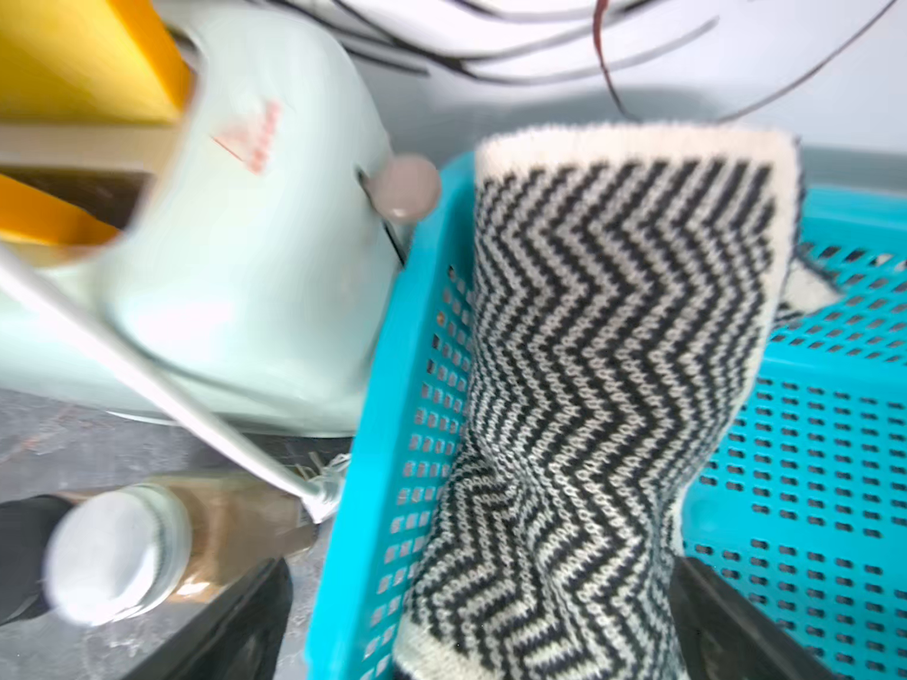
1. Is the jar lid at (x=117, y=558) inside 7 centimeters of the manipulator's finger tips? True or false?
false
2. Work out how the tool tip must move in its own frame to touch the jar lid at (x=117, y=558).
left 12.9 centimeters, then down 3.4 centimeters, then forward 3.0 centimeters
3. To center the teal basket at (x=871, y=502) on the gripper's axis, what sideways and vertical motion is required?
right 22.5 centimeters, then down 8.7 centimeters
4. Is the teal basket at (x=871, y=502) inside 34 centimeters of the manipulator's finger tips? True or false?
true
